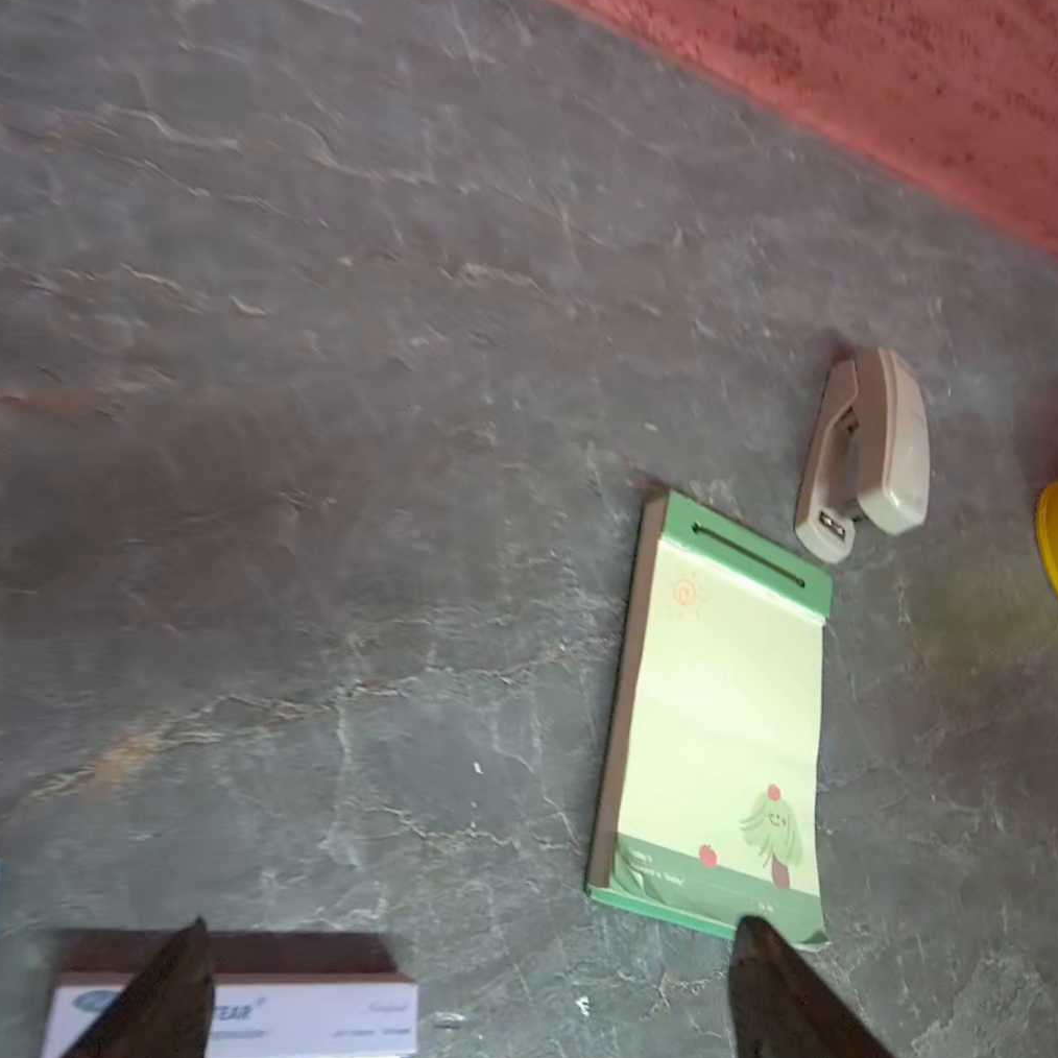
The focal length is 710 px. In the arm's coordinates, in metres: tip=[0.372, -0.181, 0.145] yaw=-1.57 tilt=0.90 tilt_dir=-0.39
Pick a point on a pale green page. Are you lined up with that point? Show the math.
Pale green page: pixel (725, 717)
Spot straight below the gripper: (280, 886)
Error right in the picture ≈ 0.161 m
Error up in the picture ≈ 0.052 m
Picture right, in the arm's axes = (cos(yaw), sin(yaw)) = (cos(-1.57), sin(-1.57)) = (0.001, -1.000)
Picture up, in the arm's axes = (-sin(yaw), cos(yaw)) = (1.000, 0.001)
Move = error right × picture right + error up × picture up = 0.161 × (0.001, -1.000) + 0.052 × (1.000, 0.001) = (0.052, -0.161) m
Target = tip + move = (0.372, -0.181) + (0.052, -0.161) = (0.424, -0.342) m
Length of the move = √(0.052² + (-0.161)²) = 0.169 m
Lined up (within 0.02 m)? 0.169 ≥ 0.02, so no
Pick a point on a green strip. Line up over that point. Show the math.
Green strip: pixel (704, 530)
Spot straight below the gripper: (280, 886)
Error right in the picture ≈ 0.156 m
Error up in the picture ≈ 0.122 m
Picture right, in the arm's axes = (cos(yaw), sin(yaw)) = (cos(-1.57), sin(-1.57)) = (0.001, -1.000)
Picture up, in the arm's axes = (-sin(yaw), cos(yaw)) = (1.000, 0.001)
Move = error right × picture right + error up × picture up = 0.156 × (0.001, -1.000) + 0.122 × (1.000, 0.001) = (0.122, -0.156) m
Target = tip + move = (0.372, -0.181) + (0.122, -0.156) = (0.494, -0.337) m
Length of the move = √(0.122² + (-0.156)²) = 0.198 m
Lined up before the move (within 0.02 m)? 0.198 ≥ 0.02, so no
